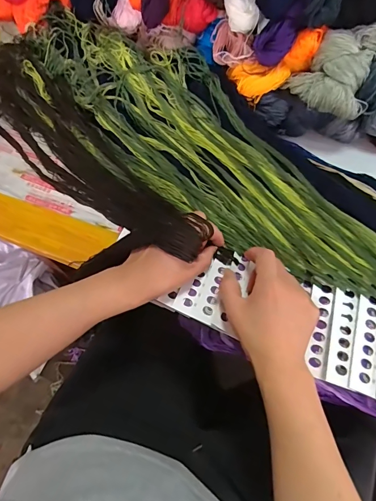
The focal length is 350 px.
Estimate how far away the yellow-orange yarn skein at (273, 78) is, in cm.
53.5
